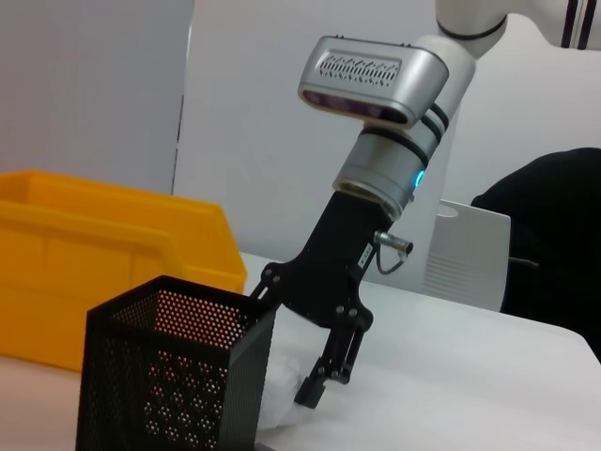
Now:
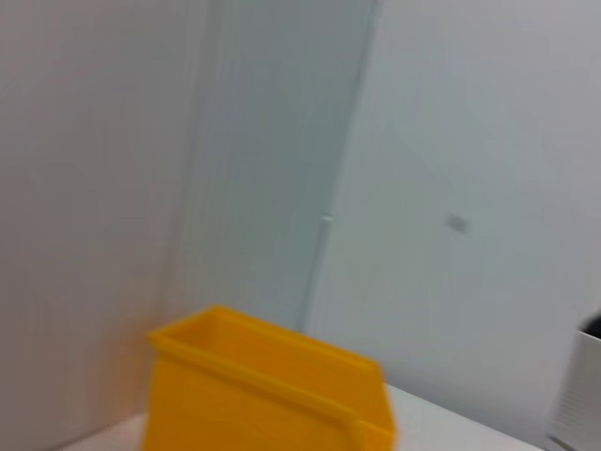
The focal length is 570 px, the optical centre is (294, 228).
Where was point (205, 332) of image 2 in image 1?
[14, 196]
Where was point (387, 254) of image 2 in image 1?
[250, 122]
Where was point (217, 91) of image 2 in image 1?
out of view
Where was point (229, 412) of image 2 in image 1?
[33, 263]
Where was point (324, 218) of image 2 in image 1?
[176, 89]
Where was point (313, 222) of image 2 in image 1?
[161, 92]
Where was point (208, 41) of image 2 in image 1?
out of view
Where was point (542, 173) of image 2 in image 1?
[397, 12]
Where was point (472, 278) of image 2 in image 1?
[339, 136]
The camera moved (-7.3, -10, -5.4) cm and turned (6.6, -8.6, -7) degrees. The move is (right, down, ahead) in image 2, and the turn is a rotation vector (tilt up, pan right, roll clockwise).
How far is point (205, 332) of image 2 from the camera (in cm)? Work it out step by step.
Match in image 1: (14, 196)
Lens distortion: small
With the camera's turn undone = (14, 196) rotated by (-6.6, 8.6, 7) degrees = (116, 235)
Parallax in y = 235 - 332 = -97 px
Pixels from centre = 235 - 228 = 7 px
Depth = (focal length × move down - pixels from centre × move ahead) / parallax = (570 × (-10) - 7 × (-5.4)) / (-97) = (-5700 - (-37.8)) / (-97) = -5662.2 / (-97) = 58.4 cm
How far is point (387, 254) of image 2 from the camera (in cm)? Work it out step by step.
Match in image 1: (250, 122)
Lens distortion: small
With the camera's turn undone = (250, 122) rotated by (-6.6, 8.6, 7) degrees = (345, 189)
Parallax in y = 189 - 254 = -65 px
Pixels from centre = 189 - 228 = -39 px
Depth = (focal length × move down - pixels from centre × move ahead) / parallax = (570 × (-10) - (-39) × (-5.4)) / (-65) = (-5700 - 210.6) / (-65) = -5910.6 / (-65) = 90.9 cm
